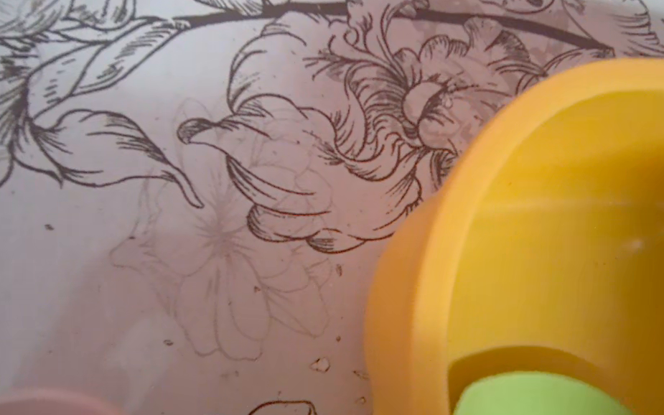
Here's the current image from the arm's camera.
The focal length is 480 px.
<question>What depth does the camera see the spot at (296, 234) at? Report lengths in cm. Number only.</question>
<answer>13.0</answer>
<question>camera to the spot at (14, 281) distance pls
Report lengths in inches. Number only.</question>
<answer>4.6</answer>
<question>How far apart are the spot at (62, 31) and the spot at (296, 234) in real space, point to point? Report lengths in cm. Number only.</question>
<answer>7.2</answer>
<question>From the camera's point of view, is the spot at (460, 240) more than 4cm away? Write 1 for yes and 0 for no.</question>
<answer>1</answer>
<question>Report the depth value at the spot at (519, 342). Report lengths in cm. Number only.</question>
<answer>13.2</answer>
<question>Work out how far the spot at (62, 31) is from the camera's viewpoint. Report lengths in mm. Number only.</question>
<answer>127</answer>
